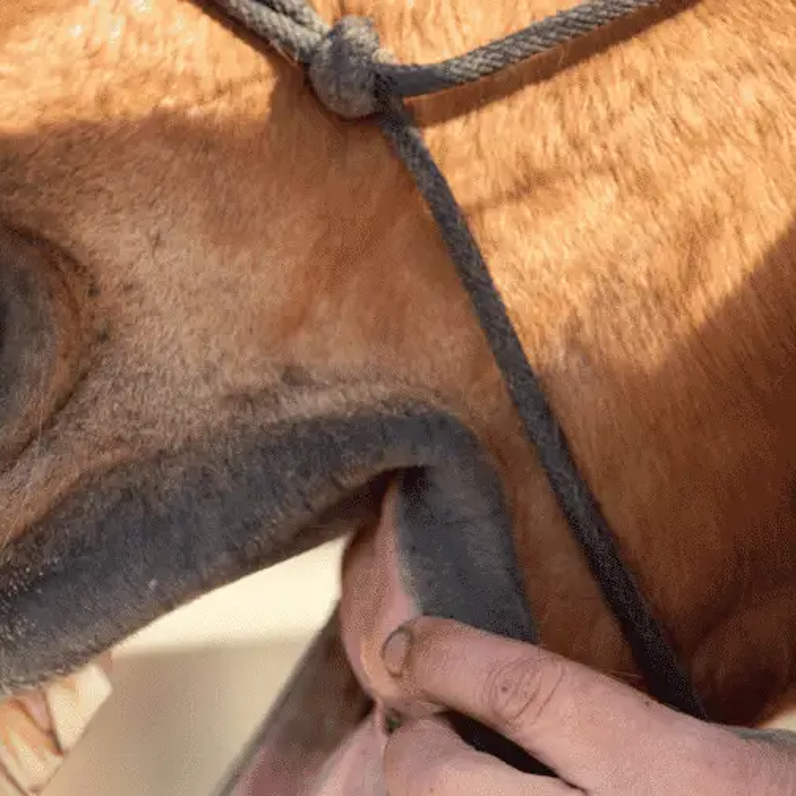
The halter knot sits 664 mm from the camera.
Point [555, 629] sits 700 mm from the camera.
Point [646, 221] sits 675 mm from the camera.
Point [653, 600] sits 697 mm from the camera.
